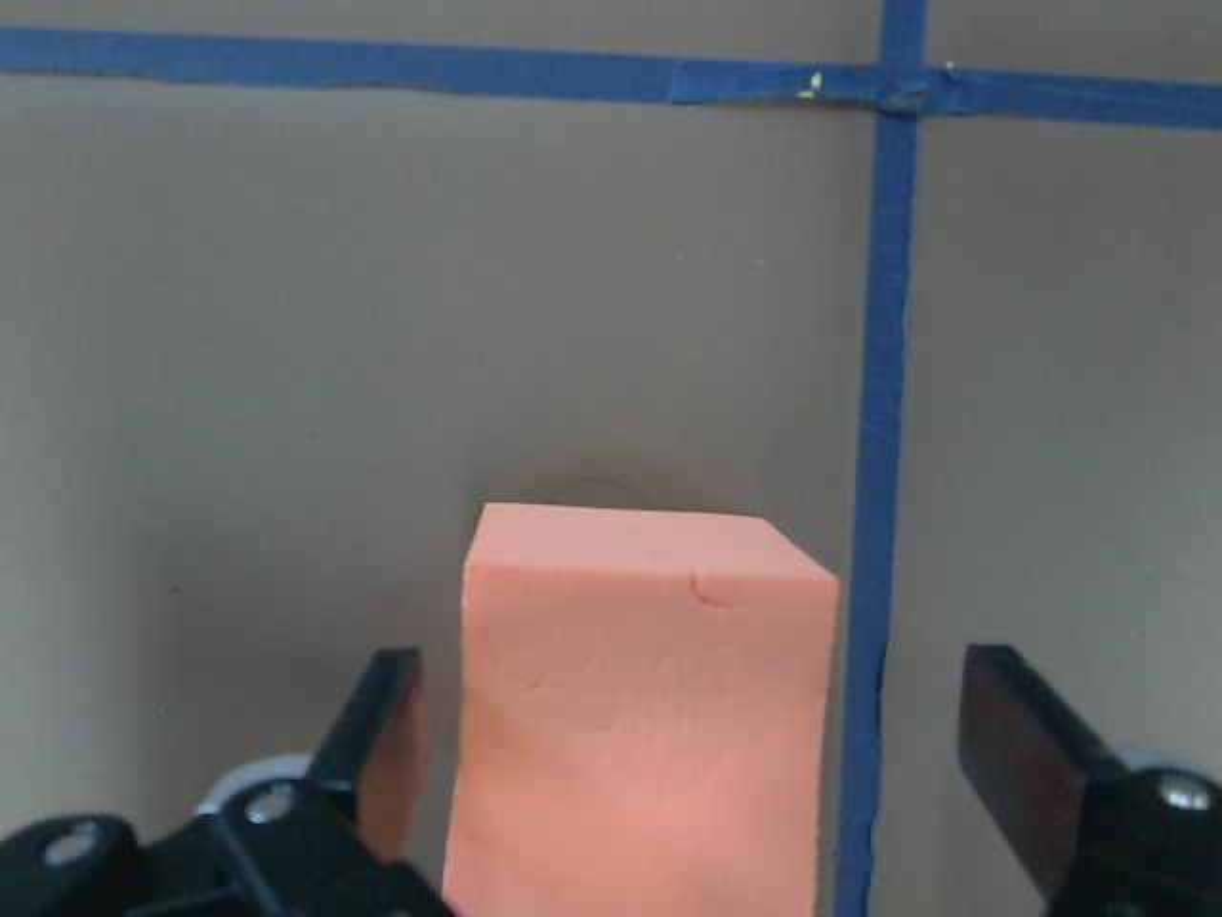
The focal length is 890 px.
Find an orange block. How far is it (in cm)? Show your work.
Pixel: (646, 650)
Edge pixels: (465, 706), (821, 731)
Size in pixels = √((821 - 465)² + (731 - 706)²) = 357 px
Actual size ≈ 5.7 cm
Distance = focal length × actual size / size in pixels = 890 × 5.7 / 357 = 14.2 cm
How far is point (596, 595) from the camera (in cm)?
14.0
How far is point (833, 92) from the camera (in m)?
0.193
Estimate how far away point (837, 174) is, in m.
0.195
